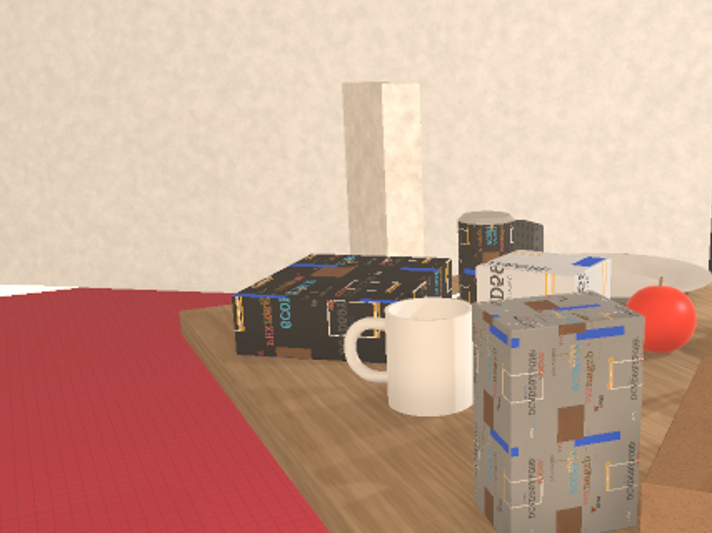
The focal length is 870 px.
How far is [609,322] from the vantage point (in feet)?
1.526

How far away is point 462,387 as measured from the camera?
0.690 meters

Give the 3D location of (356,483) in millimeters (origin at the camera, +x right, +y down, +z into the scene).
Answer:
(0, 145, 580)

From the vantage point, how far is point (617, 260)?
114.8cm

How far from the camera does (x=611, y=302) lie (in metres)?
0.500

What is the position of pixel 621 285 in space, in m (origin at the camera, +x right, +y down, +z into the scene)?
(0.329, 0.023, 1.055)

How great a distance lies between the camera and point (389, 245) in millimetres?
2827

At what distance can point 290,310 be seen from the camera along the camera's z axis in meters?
0.840

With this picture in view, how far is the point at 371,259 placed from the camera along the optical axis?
99.7 centimetres

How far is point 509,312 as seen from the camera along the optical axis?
1.606ft

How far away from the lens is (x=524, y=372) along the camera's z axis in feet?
1.510

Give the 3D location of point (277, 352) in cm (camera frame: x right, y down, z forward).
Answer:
(-7.4, 8.3, 85.4)
